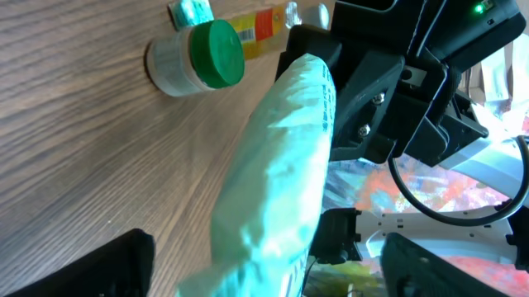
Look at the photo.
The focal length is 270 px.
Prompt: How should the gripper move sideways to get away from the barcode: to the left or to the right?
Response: Right.

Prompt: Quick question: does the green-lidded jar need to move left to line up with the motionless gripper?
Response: No.

